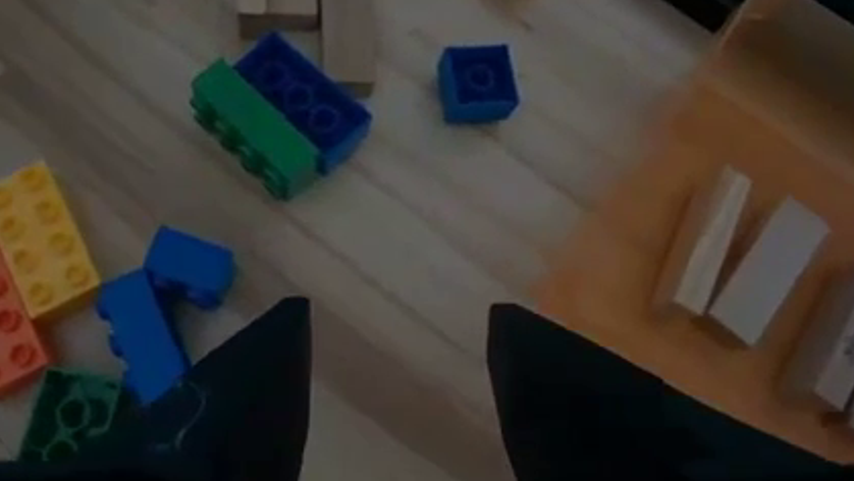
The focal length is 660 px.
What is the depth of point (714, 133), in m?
0.340
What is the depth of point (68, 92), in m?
0.322
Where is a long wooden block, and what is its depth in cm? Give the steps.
Pixel: (793, 231)
Edge pixels: (747, 257), (791, 286)
Size in the image = sqrt((791 - 747)**2 + (286 - 257)**2) = 53 px
True size ~ 2.4 cm
Distance = focal length * true size / size in the image = 660 * 2.4 / 53 = 29.9 cm
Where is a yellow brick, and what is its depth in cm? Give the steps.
Pixel: (37, 235)
Edge pixels: (10, 175), (71, 311)
Size in the image = sqrt((71 - 10)**2 + (311 - 175)**2) = 149 px
True size ~ 6.6 cm
Distance = focal length * true size / size in the image = 660 * 6.6 / 149 = 29.2 cm
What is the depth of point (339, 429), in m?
0.287
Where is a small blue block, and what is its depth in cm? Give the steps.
Pixel: (475, 72)
Edge pixels: (439, 86), (514, 82)
Size in the image = sqrt((514 - 439)**2 + (86 - 82)**2) = 75 px
True size ~ 3.6 cm
Distance = focal length * true size / size in the image = 660 * 3.6 / 75 = 31.7 cm
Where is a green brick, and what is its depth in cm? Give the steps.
Pixel: (237, 115)
Edge pixels: (232, 151), (274, 109)
Size in the image = sqrt((274 - 232)**2 + (151 - 109)**2) = 59 px
True size ~ 2.8 cm
Distance = focal length * true size / size in the image = 660 * 2.8 / 59 = 31.3 cm
